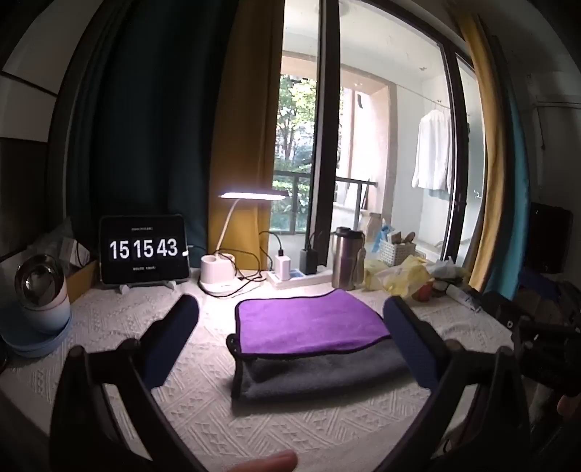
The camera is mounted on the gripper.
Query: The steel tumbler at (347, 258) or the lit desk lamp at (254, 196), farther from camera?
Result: steel tumbler
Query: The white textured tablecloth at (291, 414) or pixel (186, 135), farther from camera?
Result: pixel (186, 135)
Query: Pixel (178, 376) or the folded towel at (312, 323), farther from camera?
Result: folded towel at (312, 323)
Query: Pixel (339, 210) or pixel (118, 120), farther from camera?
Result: pixel (339, 210)
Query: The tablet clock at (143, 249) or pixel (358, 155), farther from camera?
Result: pixel (358, 155)
